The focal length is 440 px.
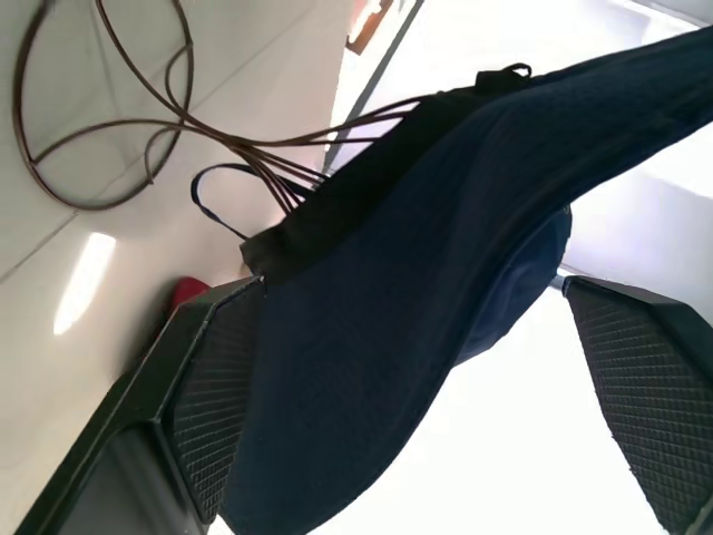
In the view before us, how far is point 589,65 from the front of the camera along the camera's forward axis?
136 millimetres

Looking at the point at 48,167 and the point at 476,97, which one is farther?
the point at 48,167

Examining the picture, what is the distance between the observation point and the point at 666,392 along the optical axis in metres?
0.071

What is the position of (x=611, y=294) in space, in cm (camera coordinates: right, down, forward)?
(5.1, 0.5, 8.6)

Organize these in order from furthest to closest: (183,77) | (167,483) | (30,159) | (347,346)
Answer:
1. (183,77)
2. (30,159)
3. (347,346)
4. (167,483)

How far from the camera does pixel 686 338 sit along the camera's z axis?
0.069 metres

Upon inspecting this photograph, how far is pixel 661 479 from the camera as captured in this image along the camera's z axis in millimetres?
73

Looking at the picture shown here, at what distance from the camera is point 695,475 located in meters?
0.066

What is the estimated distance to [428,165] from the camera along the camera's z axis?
0.127 m

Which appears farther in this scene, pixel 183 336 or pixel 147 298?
pixel 147 298

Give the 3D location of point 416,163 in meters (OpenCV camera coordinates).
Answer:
(0.019, -0.031, 0.132)

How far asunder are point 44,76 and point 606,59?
10.50 inches

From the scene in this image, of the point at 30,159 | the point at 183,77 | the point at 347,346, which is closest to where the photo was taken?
the point at 347,346

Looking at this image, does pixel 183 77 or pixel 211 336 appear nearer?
pixel 211 336

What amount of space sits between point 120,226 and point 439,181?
31.3 cm

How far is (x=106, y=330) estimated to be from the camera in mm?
401

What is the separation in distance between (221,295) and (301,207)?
3.16 inches

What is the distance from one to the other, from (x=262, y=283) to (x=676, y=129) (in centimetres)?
10.0

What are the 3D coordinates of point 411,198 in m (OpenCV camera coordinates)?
(0.018, -0.020, 0.130)

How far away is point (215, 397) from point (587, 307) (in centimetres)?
7.8

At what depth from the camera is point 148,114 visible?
333 millimetres

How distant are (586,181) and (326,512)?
0.371 feet

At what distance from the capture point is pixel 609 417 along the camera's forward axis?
0.087 meters
